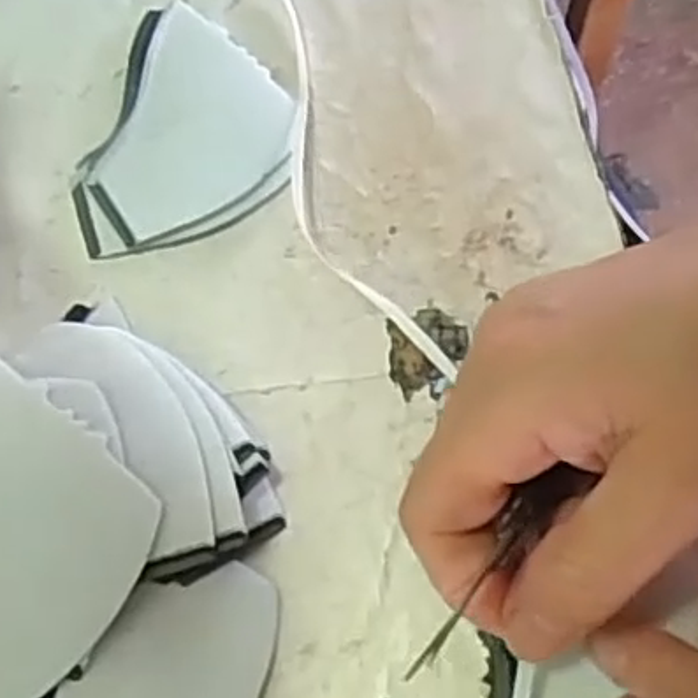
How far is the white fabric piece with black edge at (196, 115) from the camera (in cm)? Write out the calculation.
Endpoints: (178, 0), (178, 245)
Actual size ≈ 8.1 cm
Size in the image = 245 - 0 = 245 px
Focal length ≈ 1060 px
Depth = focal length · actual size / size in the image = 1060 · 8.1 / 245 = 35.0 cm
